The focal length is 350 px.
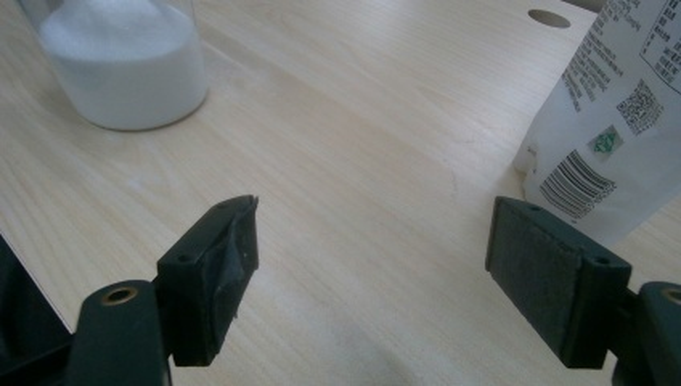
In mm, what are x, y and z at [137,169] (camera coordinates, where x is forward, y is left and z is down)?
(185, 108, -12)

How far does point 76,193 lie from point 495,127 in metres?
0.258

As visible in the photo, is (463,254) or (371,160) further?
(371,160)

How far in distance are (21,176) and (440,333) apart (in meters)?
0.215

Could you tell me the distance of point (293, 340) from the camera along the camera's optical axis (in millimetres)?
137

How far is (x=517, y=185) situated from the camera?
0.212m

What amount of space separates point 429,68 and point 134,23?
0.714 feet

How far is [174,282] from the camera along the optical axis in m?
0.066

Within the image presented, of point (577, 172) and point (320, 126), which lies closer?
point (577, 172)

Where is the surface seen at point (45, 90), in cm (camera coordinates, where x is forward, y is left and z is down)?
(21.9, 18.6, -6.4)

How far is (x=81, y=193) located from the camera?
0.171m

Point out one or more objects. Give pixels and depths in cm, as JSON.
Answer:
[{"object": "pouch", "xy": [617, 121], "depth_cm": 15.0}, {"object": "jar", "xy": [121, 65], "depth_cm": 17.5}]

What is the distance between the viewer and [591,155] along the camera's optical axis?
158 millimetres

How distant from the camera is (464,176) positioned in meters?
0.212

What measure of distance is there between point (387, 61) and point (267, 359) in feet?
0.805

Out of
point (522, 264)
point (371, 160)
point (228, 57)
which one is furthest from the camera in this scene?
point (228, 57)

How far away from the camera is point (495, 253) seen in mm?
101

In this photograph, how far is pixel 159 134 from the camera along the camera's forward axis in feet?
0.671
